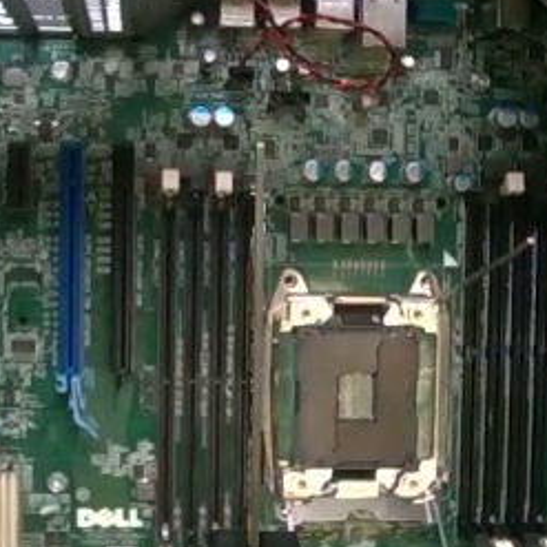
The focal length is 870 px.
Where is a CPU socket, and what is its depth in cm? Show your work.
Location: (359, 359)
Edges: (358, 295), (358, 514)
Size in pixels = 514 - 295 = 219 px
Real size ≈ 8.9 cm
Distance = focal length * real size / size in pixels = 870 * 8.9 / 219 = 35.4 cm
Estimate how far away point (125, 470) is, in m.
0.354
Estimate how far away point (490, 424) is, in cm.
36.0
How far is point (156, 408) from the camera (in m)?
0.353
